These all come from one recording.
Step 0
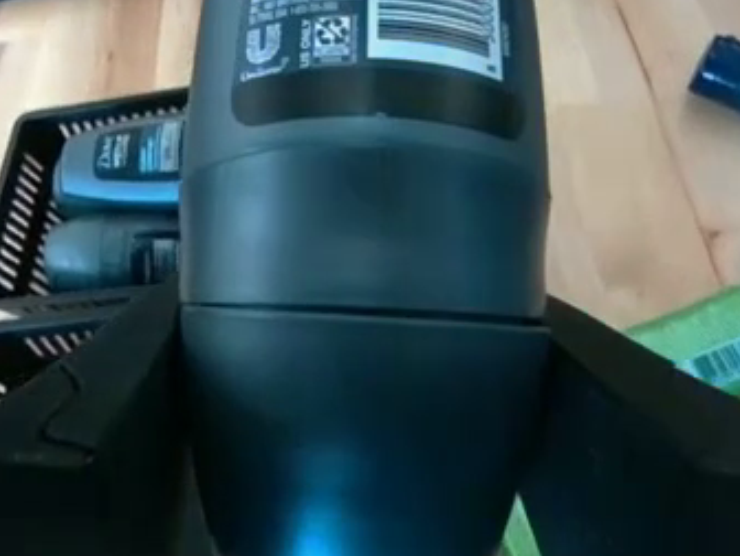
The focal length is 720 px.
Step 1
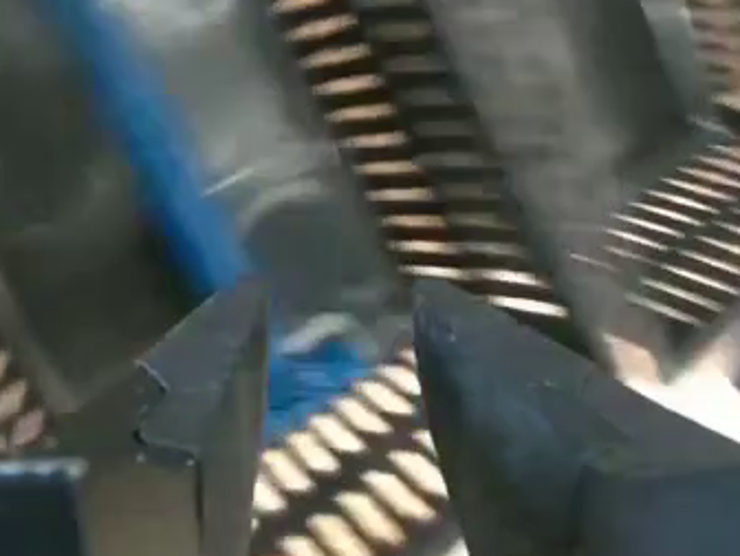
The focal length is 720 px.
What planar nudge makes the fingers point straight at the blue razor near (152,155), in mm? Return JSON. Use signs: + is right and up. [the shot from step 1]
{"right_mm": -38, "up_mm": 7}

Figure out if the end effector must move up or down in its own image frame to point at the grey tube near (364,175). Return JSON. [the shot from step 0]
{"result": "up"}

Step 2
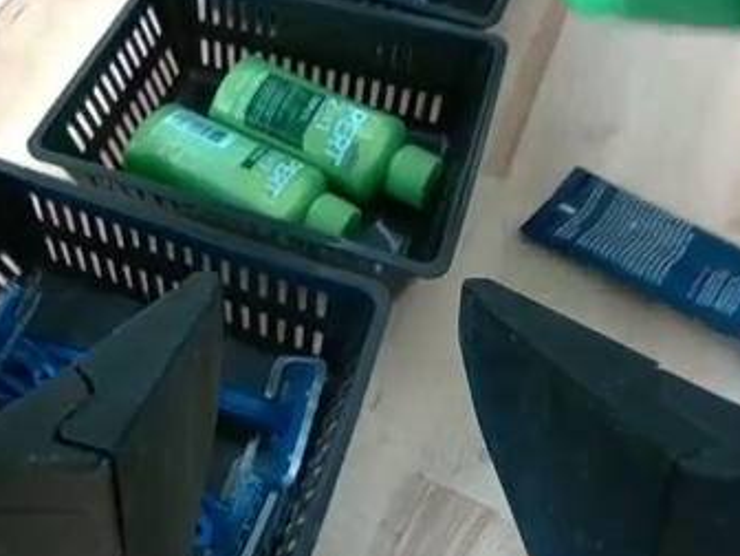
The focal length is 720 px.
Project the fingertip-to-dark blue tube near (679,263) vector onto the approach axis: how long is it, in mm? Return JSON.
{"result_mm": 145}

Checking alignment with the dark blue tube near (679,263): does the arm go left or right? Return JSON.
{"result": "right"}

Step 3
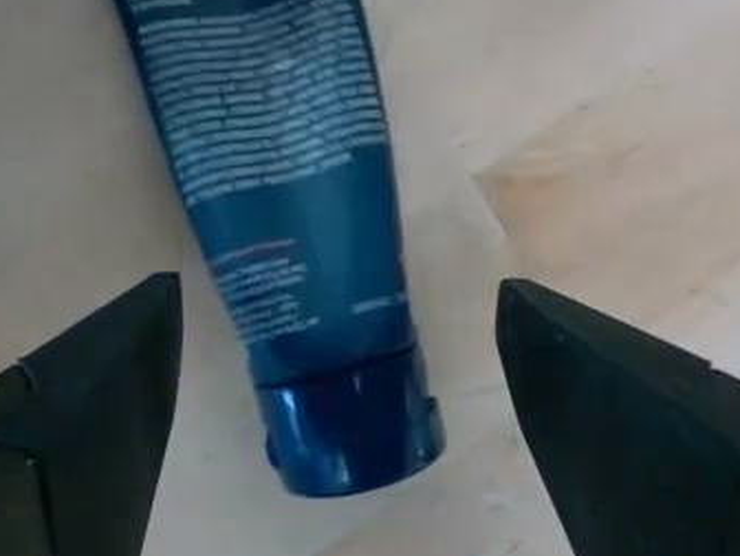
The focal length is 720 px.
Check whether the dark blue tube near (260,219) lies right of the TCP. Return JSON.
{"result": false}

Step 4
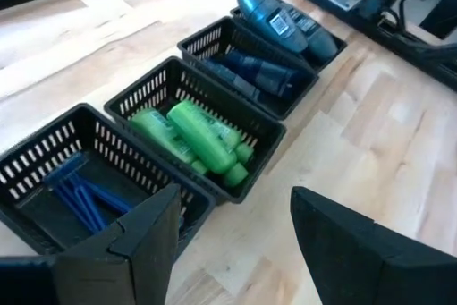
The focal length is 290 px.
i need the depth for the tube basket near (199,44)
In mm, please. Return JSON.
{"result_mm": 380}

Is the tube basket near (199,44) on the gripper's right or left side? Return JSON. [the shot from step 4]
{"result": "left"}

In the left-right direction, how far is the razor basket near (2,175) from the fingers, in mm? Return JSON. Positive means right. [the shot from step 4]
{"right_mm": -181}

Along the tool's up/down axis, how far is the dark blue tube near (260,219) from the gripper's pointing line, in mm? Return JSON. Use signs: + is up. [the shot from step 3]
{"up_mm": 11}

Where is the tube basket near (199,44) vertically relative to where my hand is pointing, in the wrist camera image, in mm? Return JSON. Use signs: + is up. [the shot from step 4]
{"up_mm": 53}

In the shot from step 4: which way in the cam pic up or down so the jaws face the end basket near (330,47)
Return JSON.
{"result": "up"}

